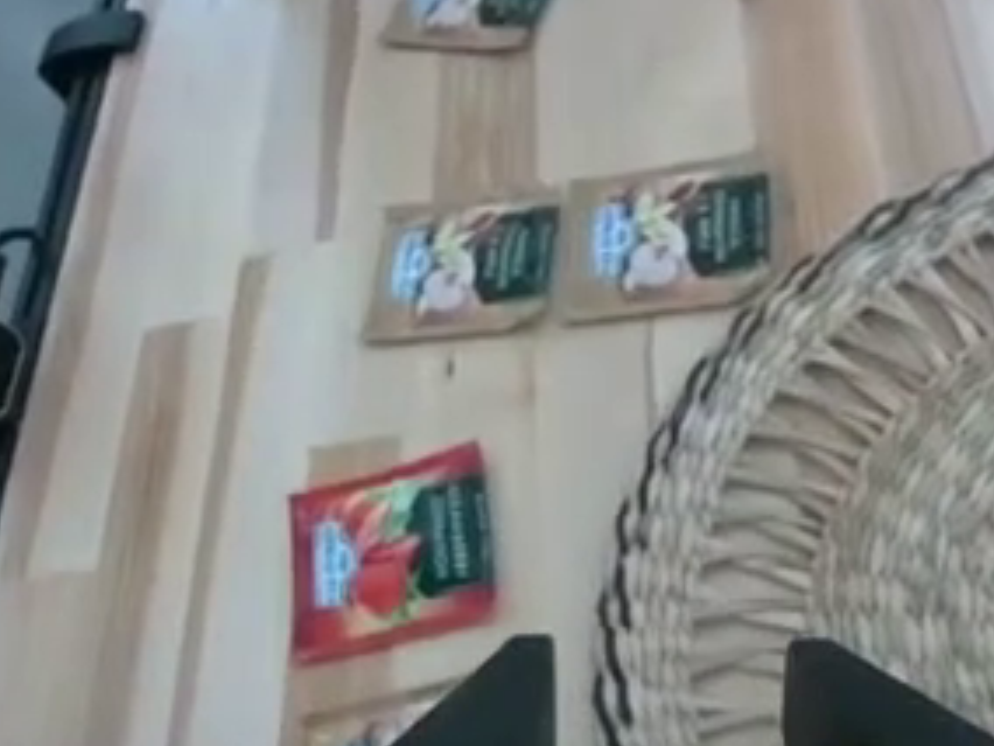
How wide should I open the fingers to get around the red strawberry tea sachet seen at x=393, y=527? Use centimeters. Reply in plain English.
The red strawberry tea sachet seen at x=393, y=527 has a width of 7.1 cm.
